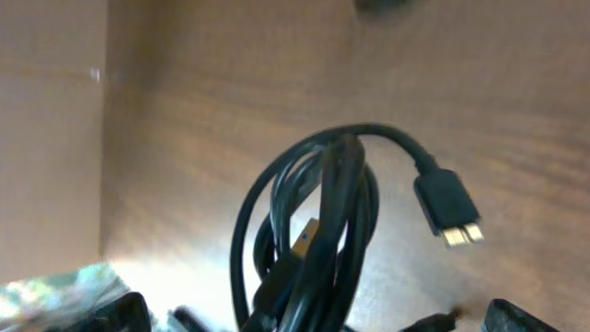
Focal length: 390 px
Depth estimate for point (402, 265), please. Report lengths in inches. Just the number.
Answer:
12
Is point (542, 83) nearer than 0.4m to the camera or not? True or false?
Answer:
true
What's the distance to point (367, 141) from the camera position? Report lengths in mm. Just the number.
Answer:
336
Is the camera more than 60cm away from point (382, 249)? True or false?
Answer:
false
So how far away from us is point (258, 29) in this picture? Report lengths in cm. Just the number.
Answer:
44
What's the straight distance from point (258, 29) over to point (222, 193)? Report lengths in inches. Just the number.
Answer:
8
